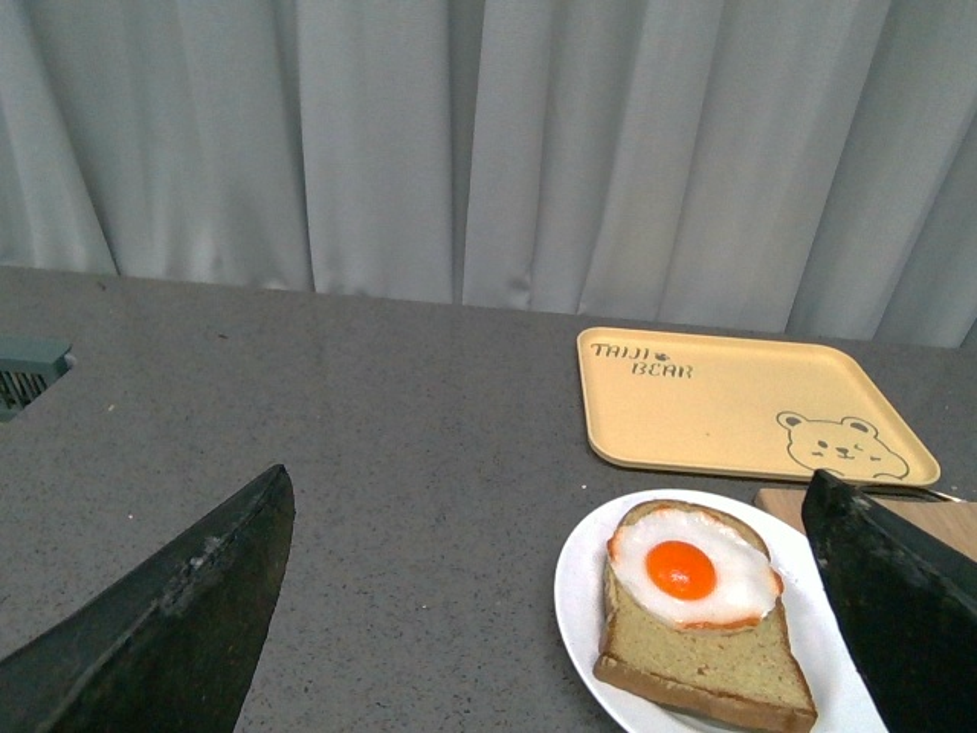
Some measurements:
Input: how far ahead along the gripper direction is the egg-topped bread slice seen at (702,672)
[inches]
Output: 4.7
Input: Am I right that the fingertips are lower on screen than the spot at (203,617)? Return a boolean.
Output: False
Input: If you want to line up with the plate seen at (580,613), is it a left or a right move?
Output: right
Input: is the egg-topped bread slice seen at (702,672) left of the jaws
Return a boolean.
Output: False
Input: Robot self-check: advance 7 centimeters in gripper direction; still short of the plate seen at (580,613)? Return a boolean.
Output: True
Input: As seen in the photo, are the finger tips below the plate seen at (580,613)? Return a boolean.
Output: False
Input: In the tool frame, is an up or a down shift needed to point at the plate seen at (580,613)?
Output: down
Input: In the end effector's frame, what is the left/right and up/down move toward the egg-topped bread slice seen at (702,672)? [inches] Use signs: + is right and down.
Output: [4.1, 9.0]
